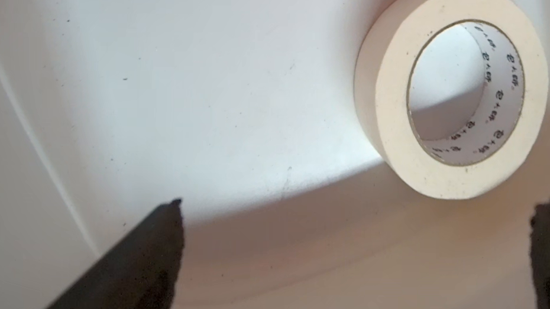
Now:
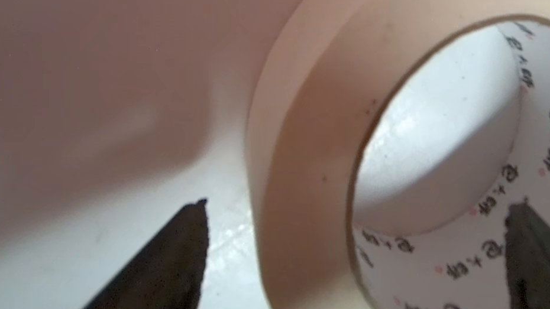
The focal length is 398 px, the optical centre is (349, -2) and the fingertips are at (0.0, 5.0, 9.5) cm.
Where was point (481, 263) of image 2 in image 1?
[450, 151]
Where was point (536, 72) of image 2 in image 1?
[493, 72]
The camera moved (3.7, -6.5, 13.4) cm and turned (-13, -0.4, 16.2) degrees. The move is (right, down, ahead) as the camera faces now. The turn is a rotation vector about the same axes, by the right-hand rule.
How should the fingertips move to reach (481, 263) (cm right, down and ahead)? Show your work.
Match in image 1: (450, 151)
Lens distortion: small
With the camera's turn undone = (450, 151) rotated by (13, 0.4, -16.2) degrees = (472, 23)
Parallax in y = 23 - 263 = -240 px
Pixels from centre = 23 - (-2) = 25 px
Depth = (focal length * move down - pixels from centre * move ahead) / parallax = (398 * (-6.5) - 25 * 13.4) / (-240) = (-2587 - 335) / (-240) = -2922 / (-240) = 12.2 cm
Right of the camera ~ 4.0 cm
Down from the camera ~ 7.6 cm
From the fingertips = (right, down, depth) - fingertips = (4.0, 7.6, 12.2) - (0.0, 5.0, 9.5) = (4.0, 2.6, 2.7) cm
Between the fingers? no
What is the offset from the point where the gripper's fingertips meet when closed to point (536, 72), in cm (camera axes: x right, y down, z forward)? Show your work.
Match in image 1: (493, 72)
Lens distortion: small
With the camera's turn undone = (493, 72) rotated by (13, 0.4, -16.2) degrees = (498, -61)
Parallax in y = -61 - 72 = -133 px
Pixels from centre = -61 - (-2) = -59 px
Depth = (focal length * move down - pixels from centre * move ahead) / parallax = (398 * (-6.5) - (-59) * 13.4) / (-133) = (-2587 - (-790.6)) / (-133) = -1796.4 / (-133) = 13.5 cm
Right of the camera = (x - centre x) * depth / focal length = (536 - 349) * 13.5 / 398 = 6.3 cm
Down from the camera = (y - centre y) * depth / focal length = (72 - (-2)) * 13.5 / 398 = 2.5 cm
From the fingertips = (right, down, depth) - fingertips = (6.3, 2.5, 13.5) - (0.0, 5.0, 9.5) = (6.3, -2.5, 4.0) cm
Between the fingers? no
